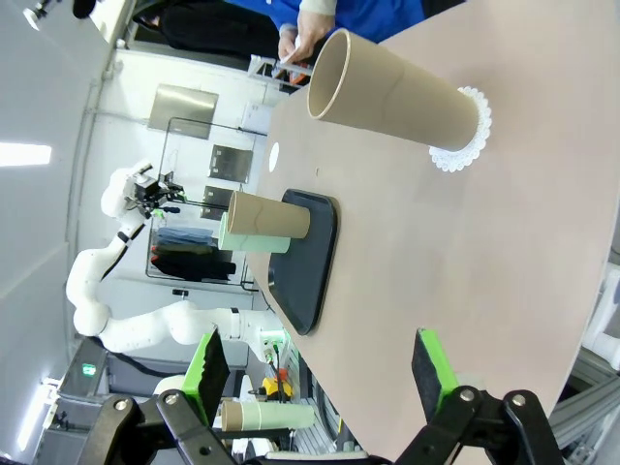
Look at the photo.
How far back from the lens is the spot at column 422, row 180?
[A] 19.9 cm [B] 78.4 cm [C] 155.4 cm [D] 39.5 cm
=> [D]
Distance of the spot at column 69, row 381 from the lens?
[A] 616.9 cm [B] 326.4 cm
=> [B]
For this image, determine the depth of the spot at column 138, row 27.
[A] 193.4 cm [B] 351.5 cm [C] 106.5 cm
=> [B]
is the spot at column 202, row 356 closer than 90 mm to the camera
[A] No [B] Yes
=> [A]
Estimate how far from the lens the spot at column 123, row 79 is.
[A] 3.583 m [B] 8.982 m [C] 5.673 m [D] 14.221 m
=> [A]
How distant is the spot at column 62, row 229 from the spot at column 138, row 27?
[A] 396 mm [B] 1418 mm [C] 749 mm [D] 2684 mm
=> [D]
